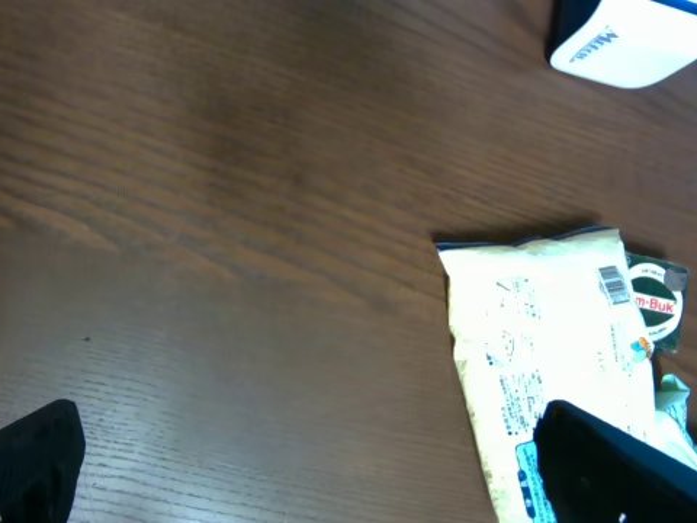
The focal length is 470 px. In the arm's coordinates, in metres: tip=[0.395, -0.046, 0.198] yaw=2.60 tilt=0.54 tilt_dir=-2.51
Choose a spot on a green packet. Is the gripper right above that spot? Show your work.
Green packet: at (658, 276)
Spot straight below the gripper: (230, 327)
Error right in the picture ≈ 0.298 m
Error up in the picture ≈ 0.034 m
Picture right, in the arm's axes = (cos(yaw), sin(yaw)) = (cos(2.60), sin(2.60)) = (-0.857, 0.516)
Picture up, in the arm's axes = (-sin(yaw), cos(yaw)) = (-0.516, -0.857)
Move = error right × picture right + error up × picture up = 0.298 × (-0.857, 0.516) + 0.034 × (-0.516, -0.857) = (-0.273, 0.125) m
New position = tip + move = (0.395, -0.046) + (-0.273, 0.125) = (0.122, 0.079) m
Distance to move = √((-0.273)² + 0.125²) = 0.300 m
Lined up (within 0.02 m)? 0.300 ≥ 0.02, so no
